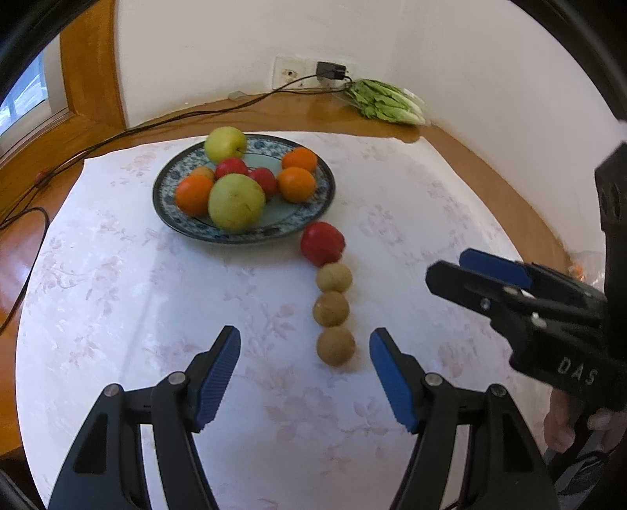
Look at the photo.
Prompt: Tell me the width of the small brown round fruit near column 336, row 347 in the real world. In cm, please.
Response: 2.4 cm

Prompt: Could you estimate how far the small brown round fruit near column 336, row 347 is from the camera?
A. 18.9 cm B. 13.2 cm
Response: B

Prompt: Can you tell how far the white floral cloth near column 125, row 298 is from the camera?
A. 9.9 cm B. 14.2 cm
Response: B

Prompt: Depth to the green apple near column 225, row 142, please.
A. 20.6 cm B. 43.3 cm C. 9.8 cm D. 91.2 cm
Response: A

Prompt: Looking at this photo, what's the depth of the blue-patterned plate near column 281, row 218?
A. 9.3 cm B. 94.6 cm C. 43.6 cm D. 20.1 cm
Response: D

